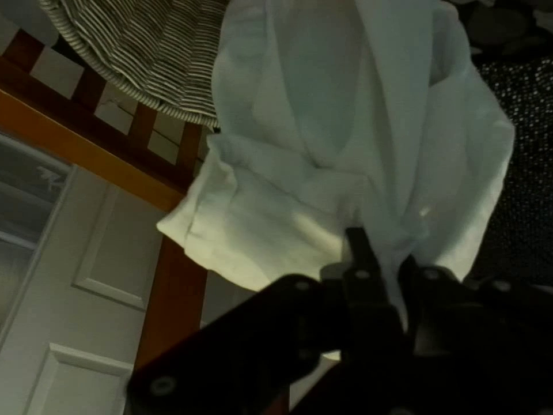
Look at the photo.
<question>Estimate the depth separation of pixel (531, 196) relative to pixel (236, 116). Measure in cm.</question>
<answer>About 50 centimeters.</answer>
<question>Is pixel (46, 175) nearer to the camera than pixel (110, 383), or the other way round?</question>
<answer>Pixel (110, 383).</answer>
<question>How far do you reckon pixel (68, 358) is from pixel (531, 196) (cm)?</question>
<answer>About 120 centimeters.</answer>
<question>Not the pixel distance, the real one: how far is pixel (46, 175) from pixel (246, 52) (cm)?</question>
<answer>About 164 centimeters.</answer>
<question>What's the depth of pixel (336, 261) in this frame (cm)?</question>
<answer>About 16 centimeters.</answer>
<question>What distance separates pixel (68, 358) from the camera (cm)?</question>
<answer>About 119 centimeters.</answer>
